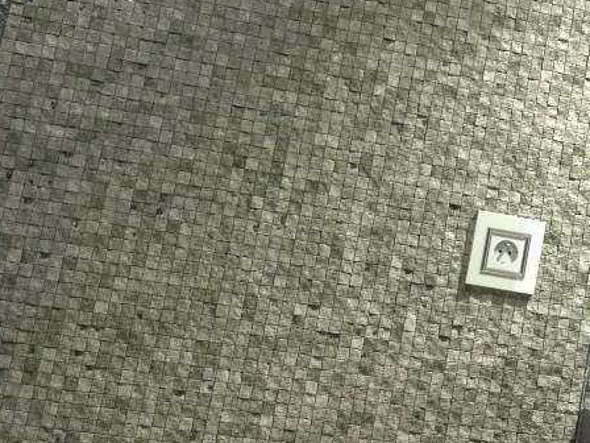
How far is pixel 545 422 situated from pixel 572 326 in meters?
0.17

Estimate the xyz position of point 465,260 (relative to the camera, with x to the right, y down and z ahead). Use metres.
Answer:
(0.29, 0.07, 2.01)

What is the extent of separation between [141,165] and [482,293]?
1.98ft

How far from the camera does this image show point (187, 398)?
201 cm

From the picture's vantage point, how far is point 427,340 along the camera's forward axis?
2008 mm

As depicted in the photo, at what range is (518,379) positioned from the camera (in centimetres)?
201

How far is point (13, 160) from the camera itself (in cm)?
202

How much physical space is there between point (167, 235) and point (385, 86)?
431 mm

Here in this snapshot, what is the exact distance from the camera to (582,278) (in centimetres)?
201

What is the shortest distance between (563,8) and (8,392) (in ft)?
3.61

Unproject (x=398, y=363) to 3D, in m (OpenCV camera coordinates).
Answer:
(0.17, 0.24, 2.01)

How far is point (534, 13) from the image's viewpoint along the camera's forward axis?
202cm

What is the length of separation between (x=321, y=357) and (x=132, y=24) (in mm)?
637

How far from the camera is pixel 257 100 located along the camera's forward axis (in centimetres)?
202

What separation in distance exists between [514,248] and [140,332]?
0.62 m

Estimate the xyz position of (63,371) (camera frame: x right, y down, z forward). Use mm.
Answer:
(-349, 230, 2012)

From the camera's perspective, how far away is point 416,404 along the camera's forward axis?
78.9 inches

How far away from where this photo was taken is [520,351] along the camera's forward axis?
2010 millimetres
